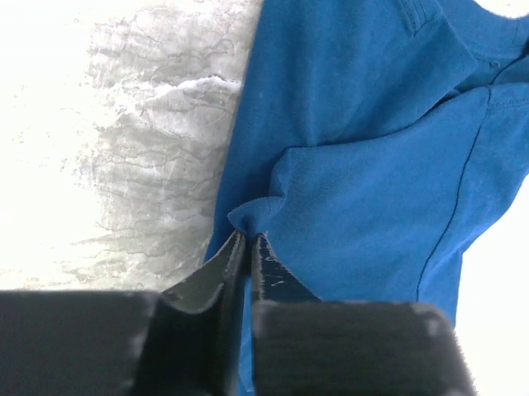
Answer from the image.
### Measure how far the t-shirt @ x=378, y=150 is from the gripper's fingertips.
roughly 88 mm

